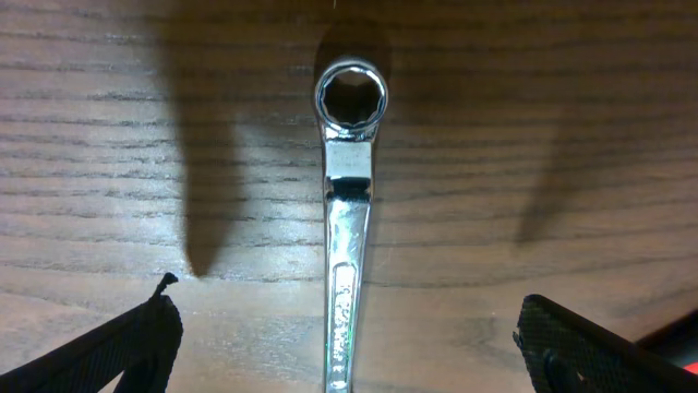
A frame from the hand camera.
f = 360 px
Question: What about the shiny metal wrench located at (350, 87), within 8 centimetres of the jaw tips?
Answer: Yep

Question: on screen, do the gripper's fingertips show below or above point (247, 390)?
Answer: Above

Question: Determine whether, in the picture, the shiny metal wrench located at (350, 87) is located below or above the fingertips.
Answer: Above

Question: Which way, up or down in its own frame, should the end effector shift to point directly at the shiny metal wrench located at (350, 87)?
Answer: Up

